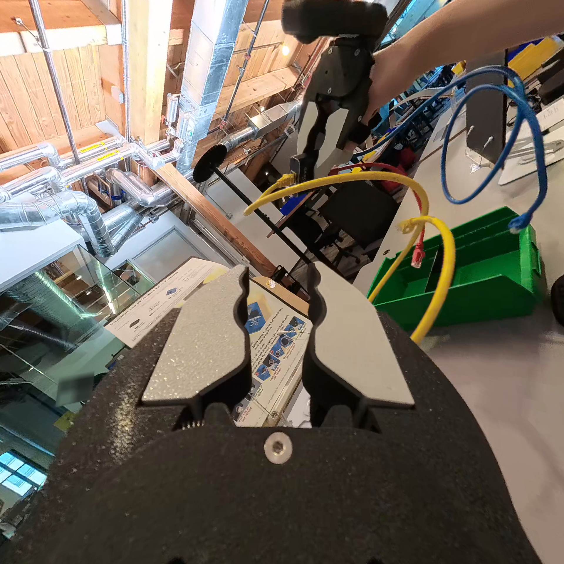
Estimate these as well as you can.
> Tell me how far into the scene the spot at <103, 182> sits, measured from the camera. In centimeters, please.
Around 291.5 centimeters
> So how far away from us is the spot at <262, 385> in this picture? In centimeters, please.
Around 48.6 centimeters
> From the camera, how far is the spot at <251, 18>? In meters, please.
Around 2.997 meters
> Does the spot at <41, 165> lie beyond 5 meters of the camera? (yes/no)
No
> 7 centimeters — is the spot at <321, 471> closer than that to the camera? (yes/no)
Yes
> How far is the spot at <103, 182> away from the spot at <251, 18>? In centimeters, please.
Around 277.9 centimeters
